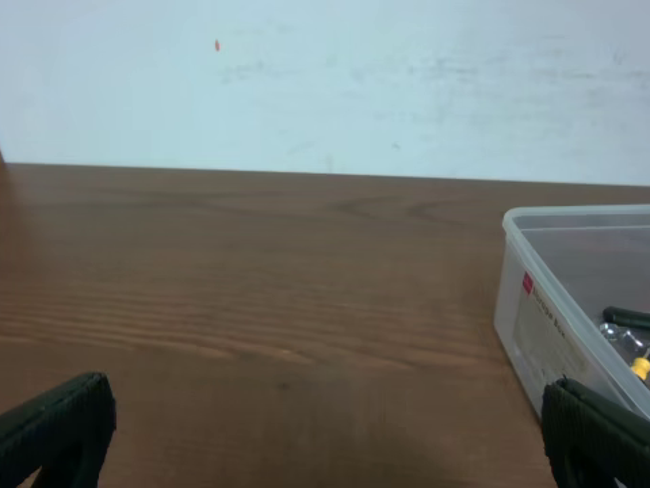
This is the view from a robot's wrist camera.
Project the fingertip-to-container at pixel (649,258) vector onto the approach axis: how long is it (cm)?
22.6 centimeters

State the lateral offset of the container with respect to the gripper tips. (in cm)
Right 24.6 centimeters

